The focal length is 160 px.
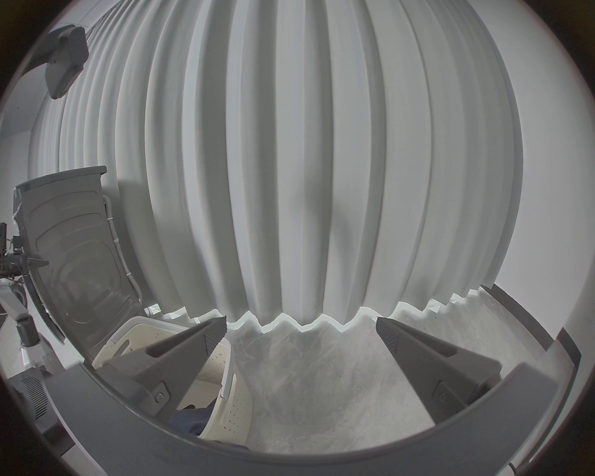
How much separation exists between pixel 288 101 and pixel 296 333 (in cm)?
95.7

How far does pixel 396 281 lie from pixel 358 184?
18.78 inches

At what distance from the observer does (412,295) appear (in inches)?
28.83

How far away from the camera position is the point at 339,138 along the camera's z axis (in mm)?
501

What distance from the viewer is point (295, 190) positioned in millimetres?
531

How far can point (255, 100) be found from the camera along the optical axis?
0.422 m

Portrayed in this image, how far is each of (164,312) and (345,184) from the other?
113.7cm

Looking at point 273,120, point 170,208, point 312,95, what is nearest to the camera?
point 312,95

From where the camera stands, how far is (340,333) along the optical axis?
0.697 m

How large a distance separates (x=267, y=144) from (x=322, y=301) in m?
0.707

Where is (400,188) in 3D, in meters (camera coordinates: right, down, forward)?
(0.399, -0.192, 0.547)

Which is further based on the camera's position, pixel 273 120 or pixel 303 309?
pixel 303 309

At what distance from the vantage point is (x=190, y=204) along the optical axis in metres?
0.589

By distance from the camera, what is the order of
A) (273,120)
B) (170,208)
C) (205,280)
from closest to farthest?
(273,120) → (170,208) → (205,280)

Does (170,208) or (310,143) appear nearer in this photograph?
(310,143)

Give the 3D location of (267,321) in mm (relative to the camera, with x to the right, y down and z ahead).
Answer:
(-148, 410, 729)

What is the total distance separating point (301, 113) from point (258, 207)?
1.128ft

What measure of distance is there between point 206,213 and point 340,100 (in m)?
0.623

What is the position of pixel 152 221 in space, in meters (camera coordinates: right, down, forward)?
(-0.698, -0.080, 0.610)

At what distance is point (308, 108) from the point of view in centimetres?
42.2

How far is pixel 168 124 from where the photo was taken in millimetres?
450

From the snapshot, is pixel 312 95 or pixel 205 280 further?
pixel 205 280

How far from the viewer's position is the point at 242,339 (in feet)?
2.191
